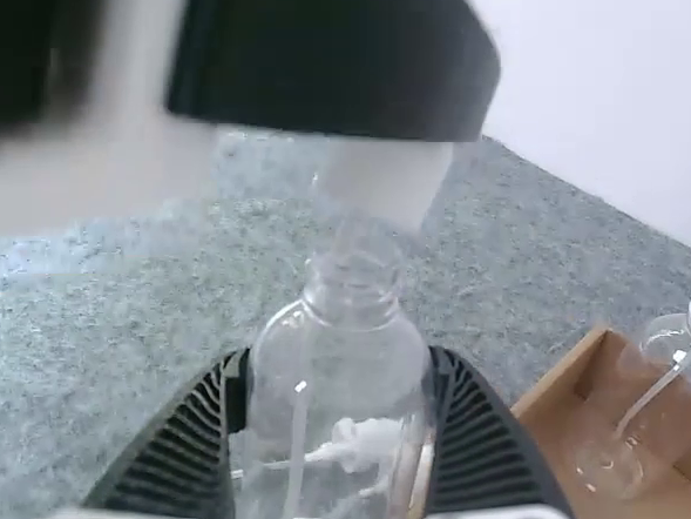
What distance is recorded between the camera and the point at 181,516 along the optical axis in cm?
8.0

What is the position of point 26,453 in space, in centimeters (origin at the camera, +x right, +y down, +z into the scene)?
(-13.9, 8.5, 23.6)

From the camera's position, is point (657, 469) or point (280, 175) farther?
point (280, 175)

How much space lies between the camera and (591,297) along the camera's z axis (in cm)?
40.4

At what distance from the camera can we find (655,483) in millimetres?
282

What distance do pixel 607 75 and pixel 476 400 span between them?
442 millimetres

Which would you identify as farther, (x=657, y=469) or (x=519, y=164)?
(x=519, y=164)

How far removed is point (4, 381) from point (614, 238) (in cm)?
44.9

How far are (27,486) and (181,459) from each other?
18.4 cm

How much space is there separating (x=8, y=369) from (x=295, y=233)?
0.559ft

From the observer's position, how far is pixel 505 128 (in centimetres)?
54.5

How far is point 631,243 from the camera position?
1.488 ft

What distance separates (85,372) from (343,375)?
19.7 cm

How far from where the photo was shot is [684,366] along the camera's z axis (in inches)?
9.62

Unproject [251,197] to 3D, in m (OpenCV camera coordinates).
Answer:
(-0.065, -0.043, 0.369)

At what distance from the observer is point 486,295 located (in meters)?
0.397

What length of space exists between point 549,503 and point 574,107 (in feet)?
1.572

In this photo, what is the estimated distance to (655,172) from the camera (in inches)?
18.29

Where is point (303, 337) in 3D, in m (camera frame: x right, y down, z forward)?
(-0.009, 0.017, 0.117)

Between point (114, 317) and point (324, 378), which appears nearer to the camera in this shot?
point (324, 378)

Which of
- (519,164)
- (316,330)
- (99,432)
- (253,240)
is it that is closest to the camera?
(316,330)

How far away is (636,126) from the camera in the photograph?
1.496 ft

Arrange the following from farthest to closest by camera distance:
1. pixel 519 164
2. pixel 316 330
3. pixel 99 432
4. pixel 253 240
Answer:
pixel 519 164 → pixel 253 240 → pixel 99 432 → pixel 316 330
